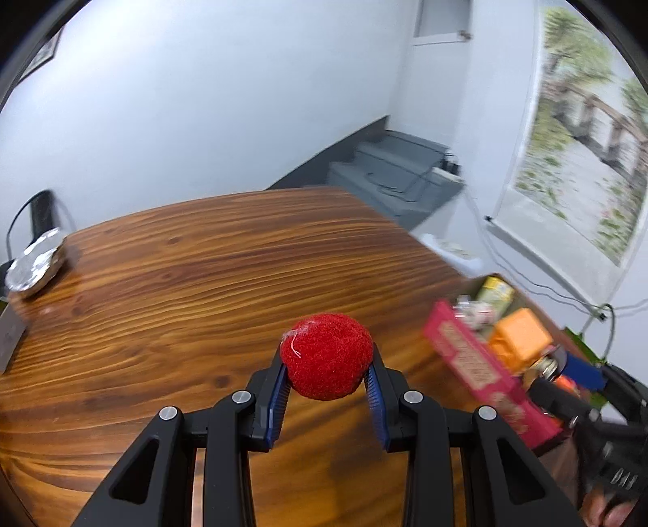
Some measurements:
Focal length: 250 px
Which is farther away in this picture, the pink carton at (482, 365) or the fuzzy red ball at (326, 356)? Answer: The pink carton, it's more distant.
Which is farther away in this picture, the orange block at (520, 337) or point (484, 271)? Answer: Point (484, 271), it's more distant.
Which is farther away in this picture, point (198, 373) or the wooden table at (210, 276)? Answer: The wooden table at (210, 276), it's more distant.
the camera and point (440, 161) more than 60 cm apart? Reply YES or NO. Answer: YES
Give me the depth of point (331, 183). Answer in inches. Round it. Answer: Estimated at 73 in.
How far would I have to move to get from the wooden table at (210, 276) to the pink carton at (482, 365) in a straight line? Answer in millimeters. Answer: Estimated: 374 mm.
